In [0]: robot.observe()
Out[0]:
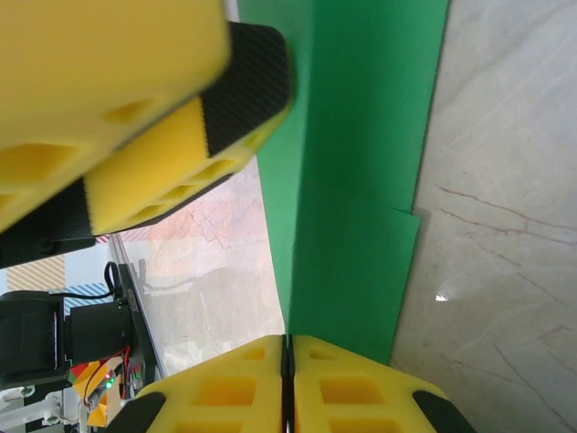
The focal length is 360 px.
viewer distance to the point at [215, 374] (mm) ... 69
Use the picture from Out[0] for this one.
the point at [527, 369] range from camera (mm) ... 62
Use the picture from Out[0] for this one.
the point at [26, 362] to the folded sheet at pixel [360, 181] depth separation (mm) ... 248
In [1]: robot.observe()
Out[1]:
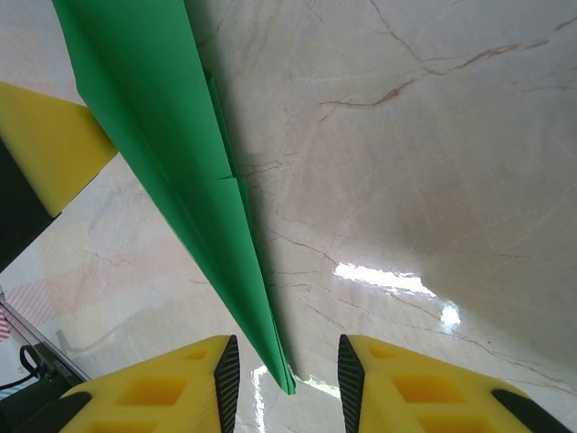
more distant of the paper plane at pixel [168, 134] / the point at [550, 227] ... paper plane at pixel [168, 134]
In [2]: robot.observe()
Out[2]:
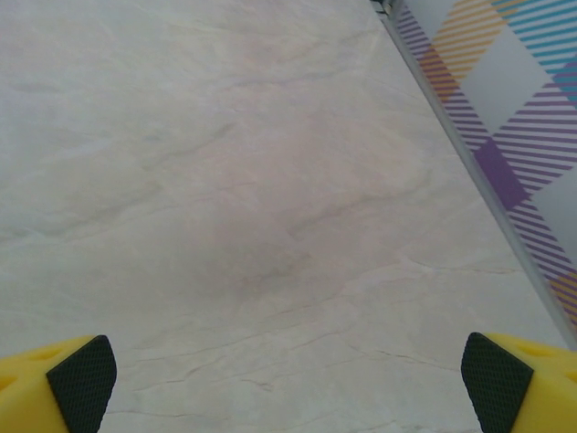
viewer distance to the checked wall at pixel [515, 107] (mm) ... 411
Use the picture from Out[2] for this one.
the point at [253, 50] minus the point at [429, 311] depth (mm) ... 113
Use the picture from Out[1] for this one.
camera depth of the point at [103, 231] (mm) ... 246
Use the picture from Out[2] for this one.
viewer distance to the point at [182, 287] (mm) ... 265
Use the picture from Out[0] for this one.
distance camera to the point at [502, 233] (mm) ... 65
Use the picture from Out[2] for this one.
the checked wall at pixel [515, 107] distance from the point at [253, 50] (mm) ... 307
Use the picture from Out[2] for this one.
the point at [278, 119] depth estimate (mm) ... 367
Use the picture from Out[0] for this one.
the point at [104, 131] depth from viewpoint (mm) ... 43
